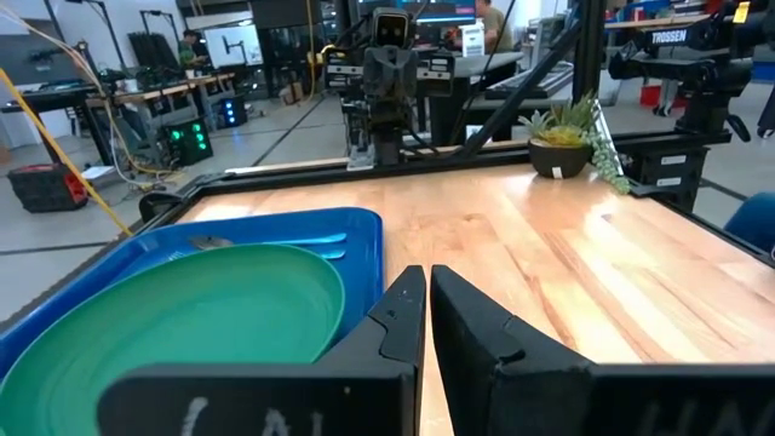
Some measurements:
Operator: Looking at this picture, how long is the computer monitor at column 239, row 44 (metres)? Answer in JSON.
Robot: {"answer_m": 0.708}
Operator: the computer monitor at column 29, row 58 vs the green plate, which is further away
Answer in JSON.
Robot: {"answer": "computer monitor"}
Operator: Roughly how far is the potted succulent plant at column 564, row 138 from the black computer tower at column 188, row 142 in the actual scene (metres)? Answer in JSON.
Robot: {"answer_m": 4.762}
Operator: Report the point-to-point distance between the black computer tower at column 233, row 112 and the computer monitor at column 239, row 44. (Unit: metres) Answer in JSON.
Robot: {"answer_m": 0.945}
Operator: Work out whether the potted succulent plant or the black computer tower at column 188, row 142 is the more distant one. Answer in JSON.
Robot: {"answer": "black computer tower"}
